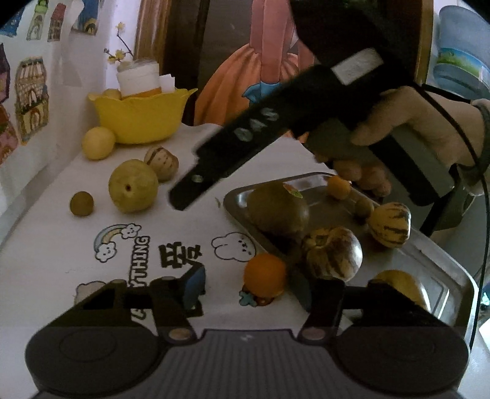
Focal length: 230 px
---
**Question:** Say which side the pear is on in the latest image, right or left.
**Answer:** Left

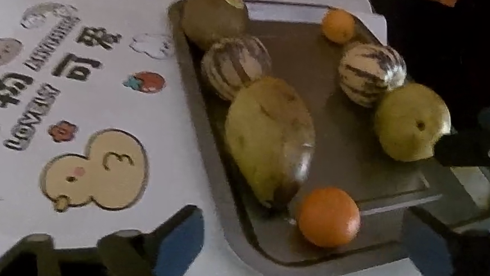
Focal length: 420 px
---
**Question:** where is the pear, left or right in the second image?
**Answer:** Right

